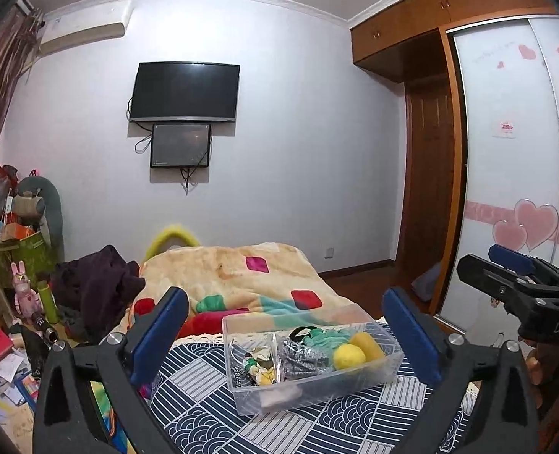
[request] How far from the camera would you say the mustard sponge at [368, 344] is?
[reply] 11.9 in
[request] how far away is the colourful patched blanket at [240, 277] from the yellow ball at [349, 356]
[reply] 22.3 in
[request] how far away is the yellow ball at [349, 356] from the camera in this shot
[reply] 11.0 in
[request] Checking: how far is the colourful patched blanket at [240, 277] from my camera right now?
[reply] 31.3 in
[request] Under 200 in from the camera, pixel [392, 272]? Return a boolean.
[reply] true
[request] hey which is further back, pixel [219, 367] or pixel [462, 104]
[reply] pixel [462, 104]
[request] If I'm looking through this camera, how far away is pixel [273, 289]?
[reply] 29.7 in
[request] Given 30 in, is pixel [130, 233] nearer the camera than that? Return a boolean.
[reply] false
